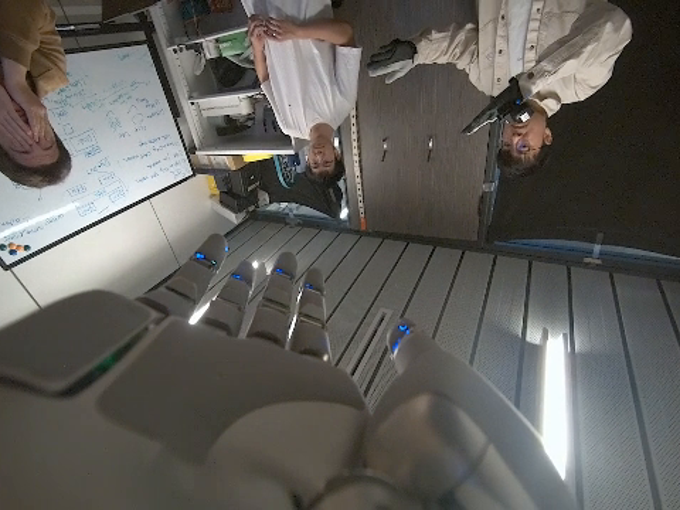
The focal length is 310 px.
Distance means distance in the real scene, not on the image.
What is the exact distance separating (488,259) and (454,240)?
0.247 m

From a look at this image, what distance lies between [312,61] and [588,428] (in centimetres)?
190.7

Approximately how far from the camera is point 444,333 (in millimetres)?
1659

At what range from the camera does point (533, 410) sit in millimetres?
1337

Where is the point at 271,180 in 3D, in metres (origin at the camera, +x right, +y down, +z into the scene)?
(-0.527, -0.519, 2.367)

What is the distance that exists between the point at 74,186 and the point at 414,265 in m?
2.014

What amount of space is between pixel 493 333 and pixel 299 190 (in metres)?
1.471

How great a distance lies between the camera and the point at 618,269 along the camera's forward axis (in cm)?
181.9

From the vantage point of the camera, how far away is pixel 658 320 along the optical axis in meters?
1.552

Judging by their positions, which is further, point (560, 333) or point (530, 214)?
point (530, 214)

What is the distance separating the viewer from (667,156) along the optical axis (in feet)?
4.870

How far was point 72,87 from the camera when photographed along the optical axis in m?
1.520

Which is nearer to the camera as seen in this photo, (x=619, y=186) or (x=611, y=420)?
(x=611, y=420)

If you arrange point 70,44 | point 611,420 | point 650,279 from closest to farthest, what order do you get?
point 611,420, point 70,44, point 650,279

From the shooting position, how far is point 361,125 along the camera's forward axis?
6.681 ft

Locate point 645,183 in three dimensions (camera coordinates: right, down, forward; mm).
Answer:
(1440, -311, 1576)

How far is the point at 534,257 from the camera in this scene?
6.599 ft

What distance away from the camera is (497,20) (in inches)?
51.74

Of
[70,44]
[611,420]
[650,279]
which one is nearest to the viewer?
[611,420]

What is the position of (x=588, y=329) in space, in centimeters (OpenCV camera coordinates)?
(118.9, 33.3, 156.9)

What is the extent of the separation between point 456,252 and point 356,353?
3.373 feet

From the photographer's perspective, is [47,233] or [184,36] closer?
[47,233]

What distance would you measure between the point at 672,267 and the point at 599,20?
1.263m
